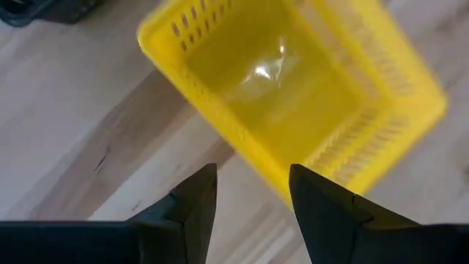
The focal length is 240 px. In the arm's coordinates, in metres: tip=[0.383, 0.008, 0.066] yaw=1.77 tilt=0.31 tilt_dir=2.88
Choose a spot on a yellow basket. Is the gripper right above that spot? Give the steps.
Yellow basket: at (302, 74)
Spot straight below the gripper: (248, 165)
Error right in the image ≈ 0.053 m
Error up in the image ≈ 0.061 m
Image right, in the arm's axes = (cos(yaw), sin(yaw)) = (cos(1.77), sin(1.77)) = (-0.198, 0.980)
Image up, in the arm's axes = (-sin(yaw), cos(yaw)) = (-0.980, -0.198)
Move = error right × image right + error up × image up = 0.053 × (-0.198, 0.980) + 0.061 × (-0.980, -0.198) = (-0.070, 0.040) m
New position = tip + move = (0.383, 0.008) + (-0.070, 0.040) = (0.313, 0.048) m
Length of the move = √((-0.070)² + 0.040²) = 0.081 m
Lined up (within 0.02 m)? 0.081 ≥ 0.02, so no
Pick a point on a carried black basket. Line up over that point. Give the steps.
Carried black basket: at (61, 11)
Spot straight below the gripper: (248, 165)
Error right in the image ≈ -0.102 m
Error up in the image ≈ 0.085 m
Image right, in the arm's axes = (cos(yaw), sin(yaw)) = (cos(1.77), sin(1.77)) = (-0.198, 0.980)
Image up, in the arm's axes = (-sin(yaw), cos(yaw)) = (-0.980, -0.198)
Move = error right × image right + error up × image up = -0.102 × (-0.198, 0.980) + 0.085 × (-0.980, -0.198) = (-0.063, -0.117) m
New position = tip + move = (0.383, 0.008) + (-0.063, -0.117) = (0.320, -0.109) m
Length of the move = √((-0.063)² + (-0.117)²) = 0.133 m
Lined up before the move (within 0.02 m)? 0.133 ≥ 0.02, so no
